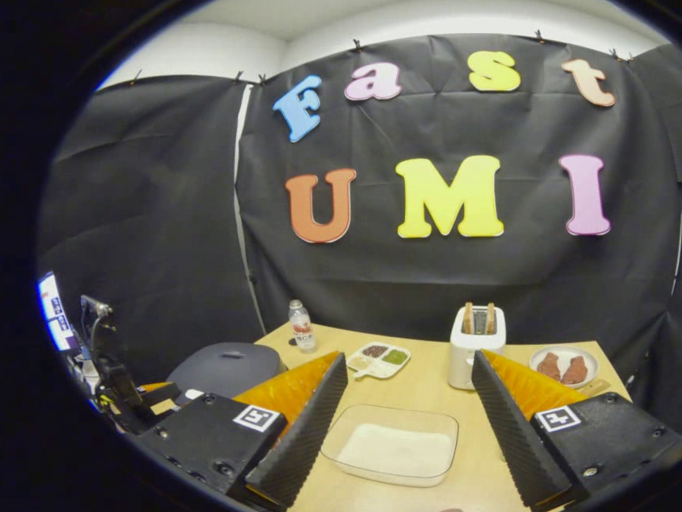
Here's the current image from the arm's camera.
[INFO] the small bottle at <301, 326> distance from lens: 70.2 centimeters
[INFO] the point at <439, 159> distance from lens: 73.3 centimeters
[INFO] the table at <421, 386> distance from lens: 51.1 centimeters
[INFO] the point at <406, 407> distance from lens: 44.9 centimeters
